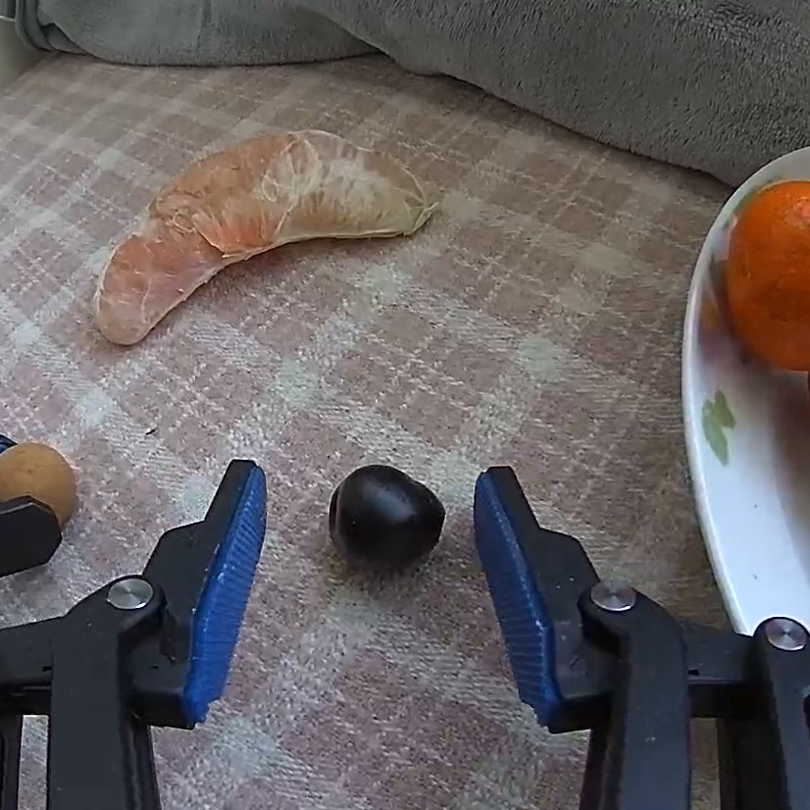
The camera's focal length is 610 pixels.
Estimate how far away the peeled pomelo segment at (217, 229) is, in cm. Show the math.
True span: about 9.8 cm
Opposite edges: (100, 276), (394, 160)
Span in pixels = sqrt((394 - 100)^2 + (276 - 160)^2) = 316 px
Depth = focal length * true span / span in pixels = 610 * 9.8 / 316 = 18.9 cm
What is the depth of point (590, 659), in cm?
6.7
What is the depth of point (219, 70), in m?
0.262
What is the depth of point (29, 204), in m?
0.231
